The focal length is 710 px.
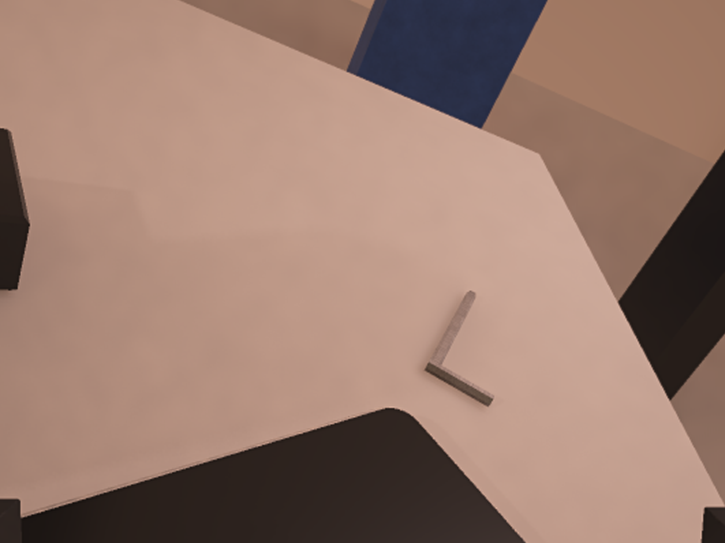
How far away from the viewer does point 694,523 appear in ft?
0.779

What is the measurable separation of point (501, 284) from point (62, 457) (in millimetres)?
219

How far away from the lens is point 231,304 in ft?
0.781

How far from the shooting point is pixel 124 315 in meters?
0.213

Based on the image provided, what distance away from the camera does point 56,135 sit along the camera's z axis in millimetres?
285

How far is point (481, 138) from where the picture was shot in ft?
1.742

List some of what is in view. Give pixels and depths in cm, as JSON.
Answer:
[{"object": "hex key", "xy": [444, 349], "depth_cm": 25.9}, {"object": "phone", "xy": [288, 531], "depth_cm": 16.1}]

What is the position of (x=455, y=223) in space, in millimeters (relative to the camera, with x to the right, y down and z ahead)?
(49, -26, 374)

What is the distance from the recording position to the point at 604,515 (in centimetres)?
22.3

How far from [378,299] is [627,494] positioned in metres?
0.113

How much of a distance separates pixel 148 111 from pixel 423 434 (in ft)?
0.702

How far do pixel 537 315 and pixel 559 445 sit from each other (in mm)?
88

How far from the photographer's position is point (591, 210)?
2.743 meters

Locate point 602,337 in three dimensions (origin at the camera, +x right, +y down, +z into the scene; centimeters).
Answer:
(11.2, 3.1, 33.0)

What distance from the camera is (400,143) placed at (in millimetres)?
445
